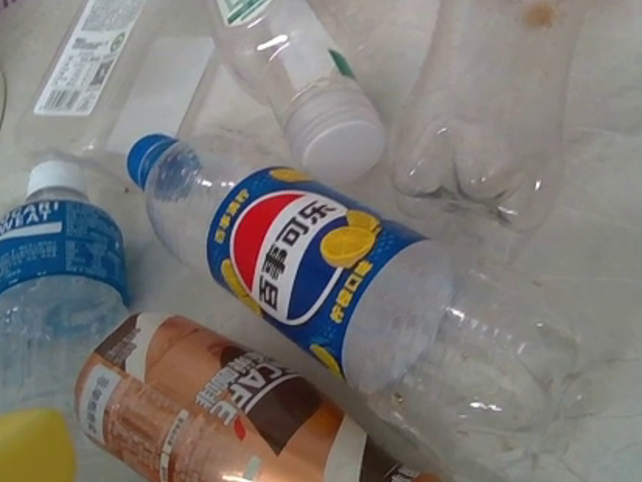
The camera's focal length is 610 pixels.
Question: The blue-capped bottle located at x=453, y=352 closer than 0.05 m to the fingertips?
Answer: no

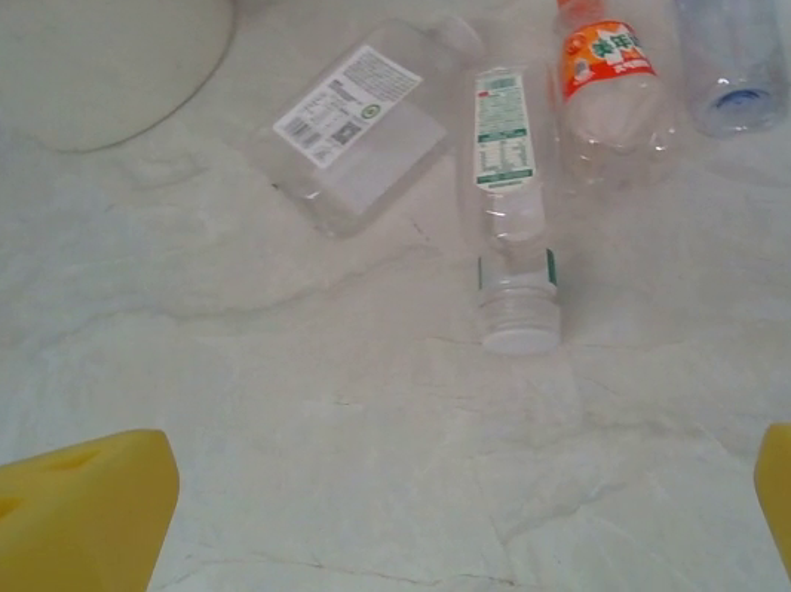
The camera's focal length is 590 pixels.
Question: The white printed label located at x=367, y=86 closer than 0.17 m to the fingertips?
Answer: no

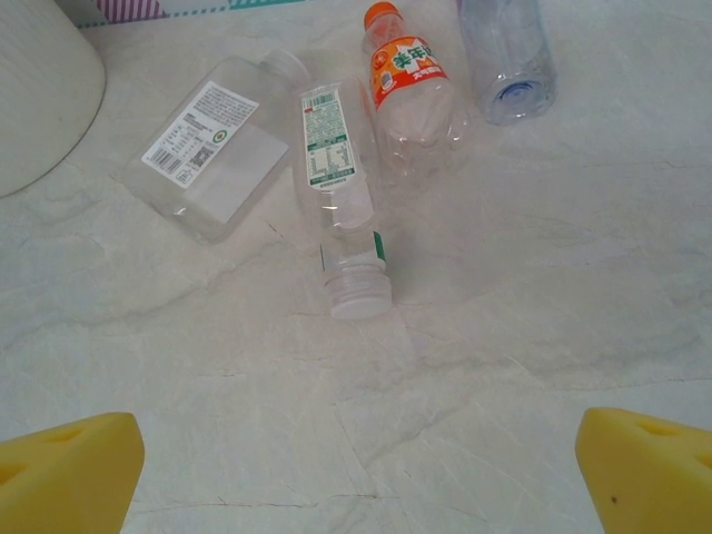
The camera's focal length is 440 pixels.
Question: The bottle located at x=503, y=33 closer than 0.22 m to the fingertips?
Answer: no

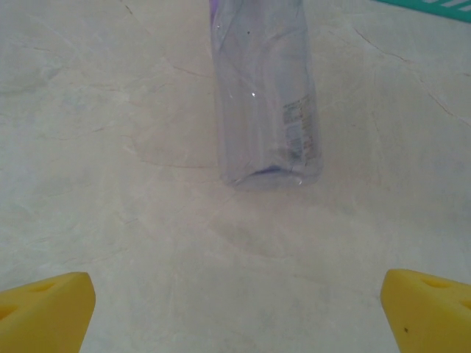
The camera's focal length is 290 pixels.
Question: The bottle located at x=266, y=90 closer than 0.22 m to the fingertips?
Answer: yes

